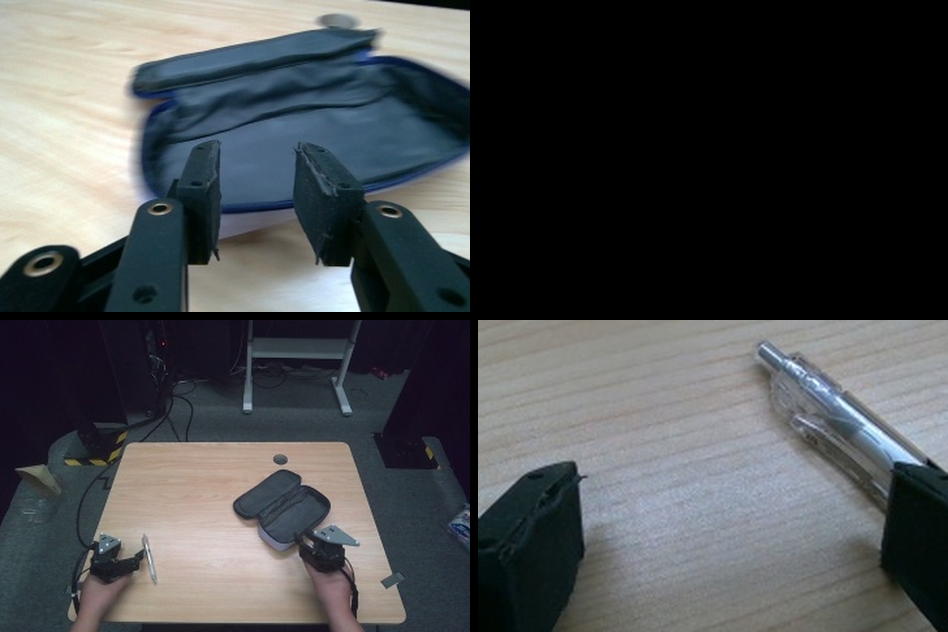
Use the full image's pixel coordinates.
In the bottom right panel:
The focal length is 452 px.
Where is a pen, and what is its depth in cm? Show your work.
Pixel: (838, 420)
Edges: (809, 442), (851, 395)
Apparent size = √((851 - 809)² + (442 - 395)²) = 63 px
Actual size ≈ 1.6 cm
Depth = focal length × actual size / apparent size = 452 × 1.6 / 63 = 11.5 cm
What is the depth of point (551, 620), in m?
0.076
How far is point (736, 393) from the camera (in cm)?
12.8
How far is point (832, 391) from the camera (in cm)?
11.5
